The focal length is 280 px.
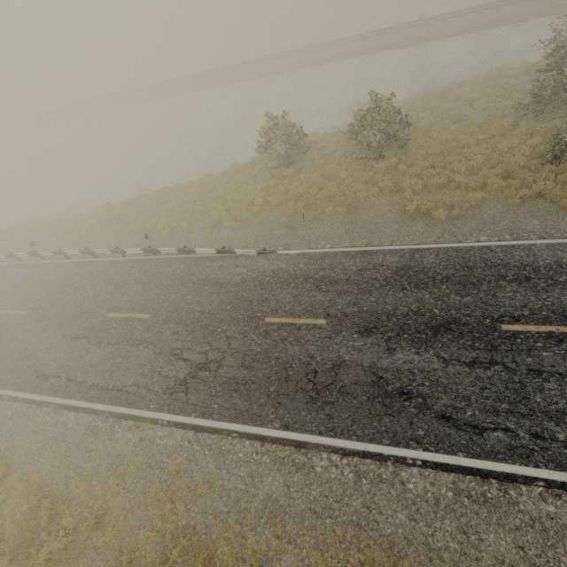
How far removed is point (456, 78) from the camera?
68.2 ft

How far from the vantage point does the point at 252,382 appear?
909cm

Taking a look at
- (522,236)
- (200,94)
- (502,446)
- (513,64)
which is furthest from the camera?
(200,94)

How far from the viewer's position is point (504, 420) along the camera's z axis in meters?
7.00

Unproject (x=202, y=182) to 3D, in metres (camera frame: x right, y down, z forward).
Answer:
(-5.36, -6.64, 18.73)

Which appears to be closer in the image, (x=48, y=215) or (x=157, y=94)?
(x=48, y=215)

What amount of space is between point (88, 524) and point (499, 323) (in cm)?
1292

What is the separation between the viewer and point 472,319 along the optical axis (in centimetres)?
870

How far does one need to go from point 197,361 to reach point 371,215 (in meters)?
9.78

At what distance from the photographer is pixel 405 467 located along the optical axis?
7.00 metres

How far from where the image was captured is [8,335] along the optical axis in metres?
13.3

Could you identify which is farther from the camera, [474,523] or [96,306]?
[96,306]

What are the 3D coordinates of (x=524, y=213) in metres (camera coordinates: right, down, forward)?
(9.48, -2.74, 11.17)

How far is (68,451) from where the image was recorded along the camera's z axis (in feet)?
30.5

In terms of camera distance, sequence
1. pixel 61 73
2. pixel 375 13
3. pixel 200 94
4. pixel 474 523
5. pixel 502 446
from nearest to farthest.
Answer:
pixel 474 523 < pixel 502 446 < pixel 200 94 < pixel 375 13 < pixel 61 73

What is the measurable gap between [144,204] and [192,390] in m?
14.1

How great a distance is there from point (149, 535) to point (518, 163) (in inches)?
764

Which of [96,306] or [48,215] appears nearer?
[96,306]
